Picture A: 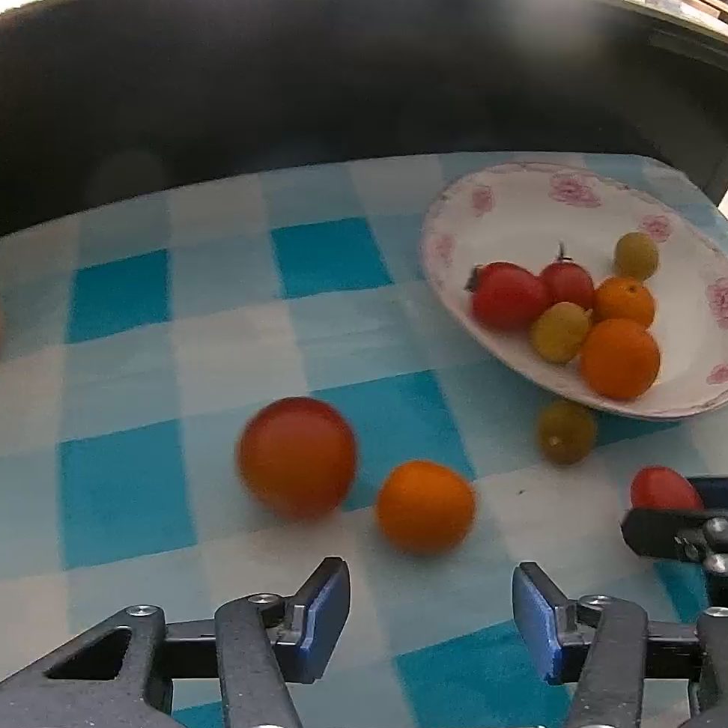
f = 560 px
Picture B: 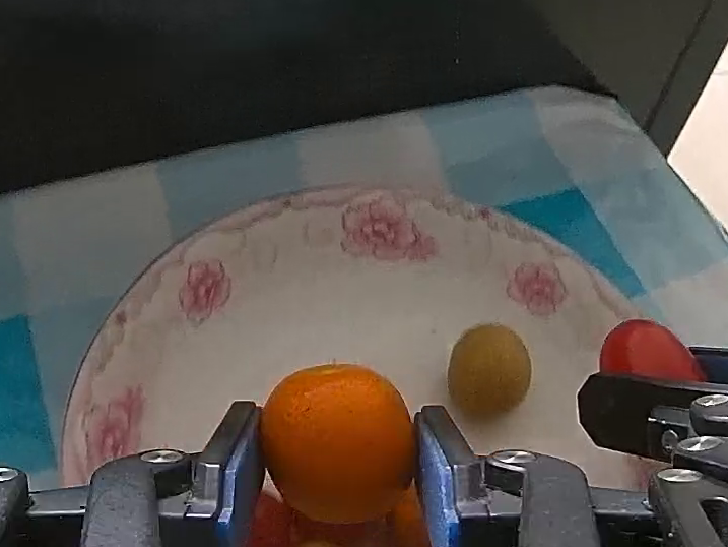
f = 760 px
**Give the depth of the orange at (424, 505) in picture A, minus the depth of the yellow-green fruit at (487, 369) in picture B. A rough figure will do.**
-4 centimetres

